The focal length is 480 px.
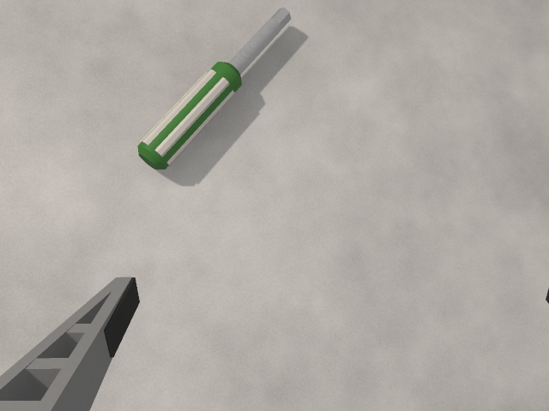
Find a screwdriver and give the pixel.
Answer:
(204, 99)

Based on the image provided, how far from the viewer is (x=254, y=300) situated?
24.4 centimetres

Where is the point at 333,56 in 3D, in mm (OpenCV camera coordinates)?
(34, -88, 281)

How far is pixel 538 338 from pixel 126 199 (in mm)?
236

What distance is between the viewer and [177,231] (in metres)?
0.245

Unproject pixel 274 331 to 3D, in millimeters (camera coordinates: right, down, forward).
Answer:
(0, 63, 242)

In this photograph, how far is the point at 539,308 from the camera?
268 mm

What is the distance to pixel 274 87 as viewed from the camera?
0.888 feet

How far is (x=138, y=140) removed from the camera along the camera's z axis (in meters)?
0.252

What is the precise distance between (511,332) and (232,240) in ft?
0.535

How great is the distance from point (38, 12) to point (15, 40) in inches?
0.76

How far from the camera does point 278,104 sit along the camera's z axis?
0.882 ft

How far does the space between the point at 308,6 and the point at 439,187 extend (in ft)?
0.432

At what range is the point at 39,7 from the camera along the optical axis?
25.9 centimetres

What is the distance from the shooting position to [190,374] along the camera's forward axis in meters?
0.232
